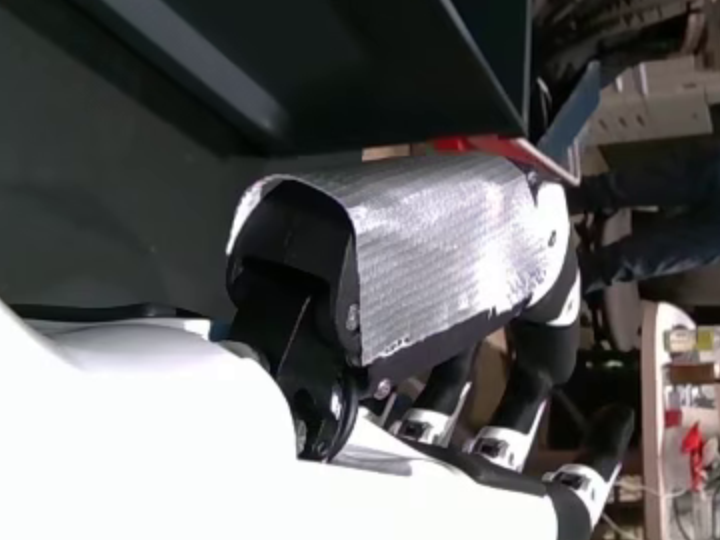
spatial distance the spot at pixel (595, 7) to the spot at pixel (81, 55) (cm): 104
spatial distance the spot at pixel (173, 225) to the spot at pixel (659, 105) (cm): 328
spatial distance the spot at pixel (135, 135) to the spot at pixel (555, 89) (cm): 108
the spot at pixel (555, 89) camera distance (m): 1.25
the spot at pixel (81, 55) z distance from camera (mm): 262
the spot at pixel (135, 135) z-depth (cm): 28
